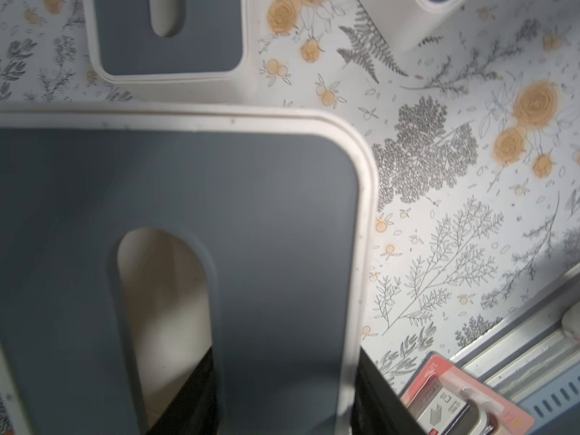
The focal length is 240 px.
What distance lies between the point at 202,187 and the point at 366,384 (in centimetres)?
6.8

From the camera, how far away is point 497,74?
23.8 cm

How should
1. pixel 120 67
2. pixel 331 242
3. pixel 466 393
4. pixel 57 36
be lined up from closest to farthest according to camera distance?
pixel 331 242, pixel 120 67, pixel 57 36, pixel 466 393

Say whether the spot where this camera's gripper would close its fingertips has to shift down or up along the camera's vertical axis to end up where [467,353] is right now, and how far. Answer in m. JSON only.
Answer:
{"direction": "down", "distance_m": 0.093}

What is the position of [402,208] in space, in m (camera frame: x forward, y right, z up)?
(0.257, 0.116, 0.009)

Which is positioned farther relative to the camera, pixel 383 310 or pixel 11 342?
pixel 383 310

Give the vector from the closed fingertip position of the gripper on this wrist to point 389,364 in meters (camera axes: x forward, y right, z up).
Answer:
(0.187, 0.115, -0.106)

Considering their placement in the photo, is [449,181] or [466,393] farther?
[466,393]

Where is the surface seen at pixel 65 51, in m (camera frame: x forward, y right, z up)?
(0.234, -0.224, 0.155)

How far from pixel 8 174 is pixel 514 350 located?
0.417 m

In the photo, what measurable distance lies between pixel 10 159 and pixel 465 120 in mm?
313

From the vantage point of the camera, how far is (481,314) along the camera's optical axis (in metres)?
0.273

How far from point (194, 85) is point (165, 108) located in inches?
6.28

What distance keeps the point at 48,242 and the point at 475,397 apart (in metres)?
0.391

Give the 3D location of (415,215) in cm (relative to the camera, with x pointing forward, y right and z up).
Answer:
(25.8, 12.9, 0.2)

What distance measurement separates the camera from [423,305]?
27.2 centimetres

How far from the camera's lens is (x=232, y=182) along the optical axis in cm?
6.0

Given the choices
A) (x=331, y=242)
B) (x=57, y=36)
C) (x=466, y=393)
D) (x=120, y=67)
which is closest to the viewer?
(x=331, y=242)

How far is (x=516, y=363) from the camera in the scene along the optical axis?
0.284 meters

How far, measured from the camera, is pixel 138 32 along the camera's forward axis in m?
0.180

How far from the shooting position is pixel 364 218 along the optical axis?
63mm

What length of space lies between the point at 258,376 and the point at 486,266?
0.286m

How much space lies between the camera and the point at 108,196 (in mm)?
61

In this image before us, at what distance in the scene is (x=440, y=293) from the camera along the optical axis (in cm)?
27.0

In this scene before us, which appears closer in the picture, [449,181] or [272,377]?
[272,377]

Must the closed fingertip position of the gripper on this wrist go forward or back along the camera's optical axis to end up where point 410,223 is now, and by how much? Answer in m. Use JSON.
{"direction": "forward", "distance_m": 0.163}

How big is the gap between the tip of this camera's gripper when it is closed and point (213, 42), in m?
0.199
